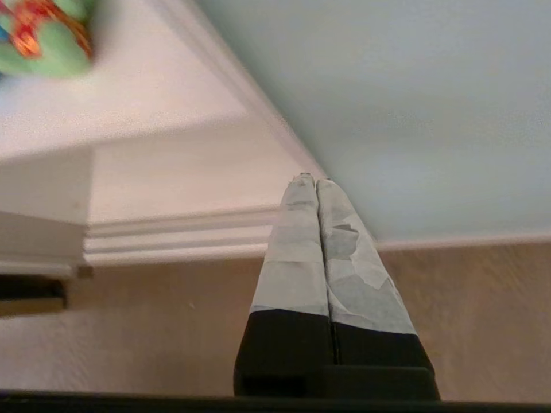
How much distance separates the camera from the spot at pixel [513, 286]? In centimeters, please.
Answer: Approx. 76.7 cm
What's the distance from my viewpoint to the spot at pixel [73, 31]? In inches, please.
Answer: Approx. 17.3 in
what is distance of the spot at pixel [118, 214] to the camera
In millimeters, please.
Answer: Approx. 1014 mm
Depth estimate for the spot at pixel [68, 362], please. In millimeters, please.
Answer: Approx. 1067 mm
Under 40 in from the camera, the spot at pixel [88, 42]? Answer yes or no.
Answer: Yes
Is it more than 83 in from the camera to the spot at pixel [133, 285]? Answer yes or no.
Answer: No
